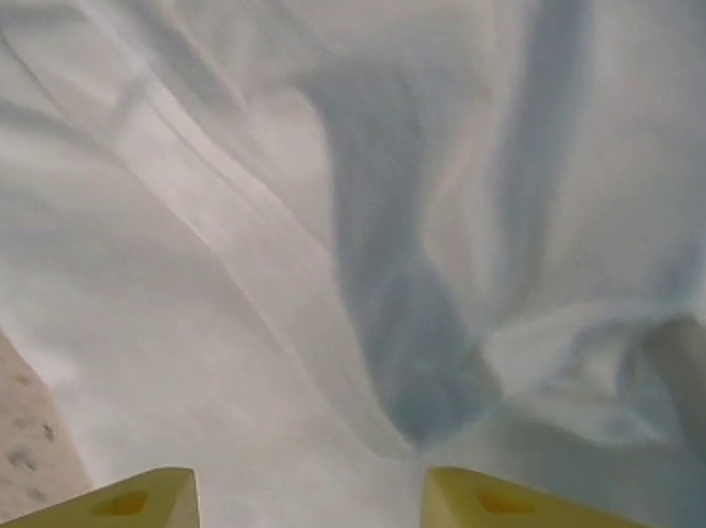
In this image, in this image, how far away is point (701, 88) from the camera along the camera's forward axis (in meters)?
0.140

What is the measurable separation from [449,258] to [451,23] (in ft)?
0.168

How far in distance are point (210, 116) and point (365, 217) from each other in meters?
0.042

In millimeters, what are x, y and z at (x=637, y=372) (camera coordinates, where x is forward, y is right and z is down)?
(156, 58, 22)

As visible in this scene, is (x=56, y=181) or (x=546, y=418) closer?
(x=546, y=418)

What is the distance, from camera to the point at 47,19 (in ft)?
0.630

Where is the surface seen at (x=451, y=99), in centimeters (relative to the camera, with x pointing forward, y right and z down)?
(15.4, 2.0, -3.5)

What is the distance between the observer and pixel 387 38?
16.0 cm

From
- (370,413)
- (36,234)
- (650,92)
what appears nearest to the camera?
(650,92)

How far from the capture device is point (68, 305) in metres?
0.179

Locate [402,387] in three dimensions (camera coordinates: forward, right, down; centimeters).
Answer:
(15.8, 1.0, 2.6)

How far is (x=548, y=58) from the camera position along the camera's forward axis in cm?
14.1

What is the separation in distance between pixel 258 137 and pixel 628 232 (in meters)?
0.077

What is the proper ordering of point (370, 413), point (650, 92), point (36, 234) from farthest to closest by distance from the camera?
1. point (36, 234)
2. point (370, 413)
3. point (650, 92)

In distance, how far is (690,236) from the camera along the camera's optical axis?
0.138 metres

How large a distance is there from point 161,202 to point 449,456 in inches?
3.50

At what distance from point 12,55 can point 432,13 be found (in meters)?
0.116

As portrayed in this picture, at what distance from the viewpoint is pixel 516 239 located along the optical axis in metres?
0.144

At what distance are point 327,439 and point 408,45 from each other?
88 millimetres

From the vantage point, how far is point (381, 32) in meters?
0.160

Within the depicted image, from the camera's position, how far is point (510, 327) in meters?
0.148

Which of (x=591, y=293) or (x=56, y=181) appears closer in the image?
(x=591, y=293)

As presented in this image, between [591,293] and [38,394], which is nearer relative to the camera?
[591,293]
